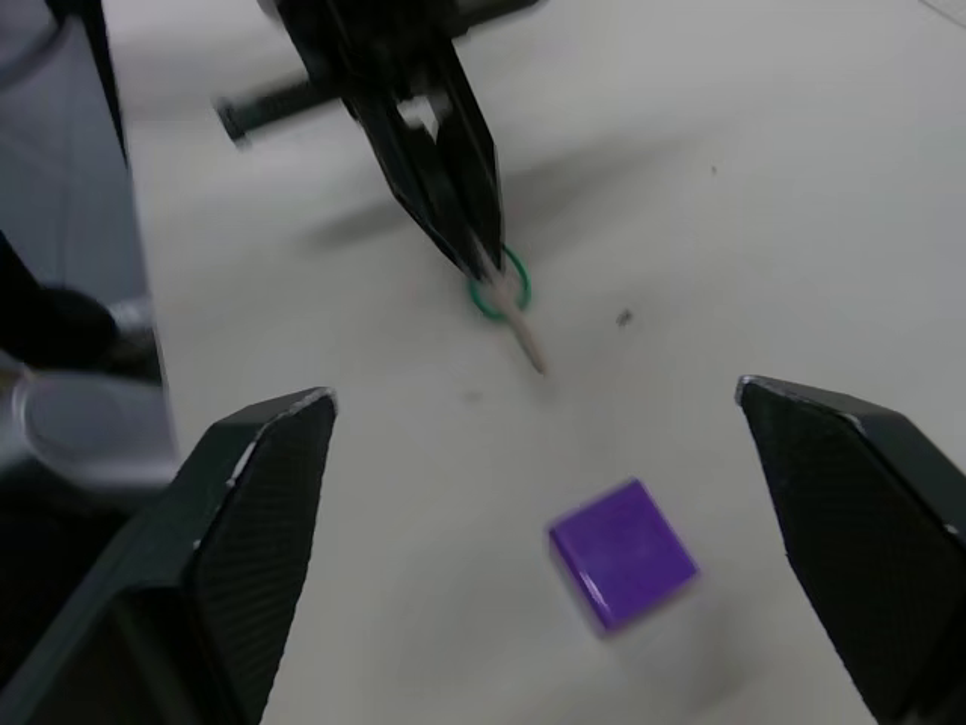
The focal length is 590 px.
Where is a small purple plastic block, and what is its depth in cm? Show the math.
Pixel: (619, 550)
Edge pixels: (590, 503), (654, 604)
Size in pixels = √((654 - 590)² + (604 - 503)²) = 120 px
True size ≈ 3.0 cm
Distance from the camera = focal length · true size / size in pixels = 590 · 3.0 / 120 = 14.8 cm
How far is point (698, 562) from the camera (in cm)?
16.2
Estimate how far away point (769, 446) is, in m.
0.095
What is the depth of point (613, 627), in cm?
14.7
